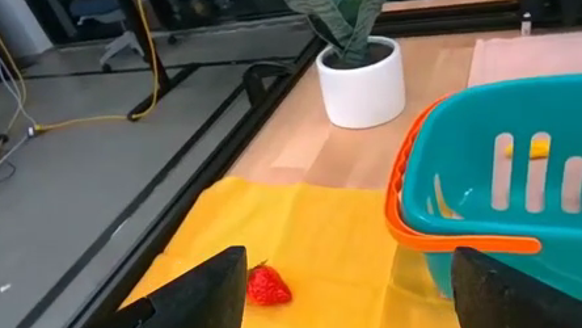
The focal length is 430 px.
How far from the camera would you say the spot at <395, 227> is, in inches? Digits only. 9.2
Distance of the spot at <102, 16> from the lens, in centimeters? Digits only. 383.6
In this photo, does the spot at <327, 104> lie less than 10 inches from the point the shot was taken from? No
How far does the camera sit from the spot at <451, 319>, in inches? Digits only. 10.4
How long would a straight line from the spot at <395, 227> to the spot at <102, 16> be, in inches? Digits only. 164.9
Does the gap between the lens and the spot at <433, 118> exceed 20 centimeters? Yes
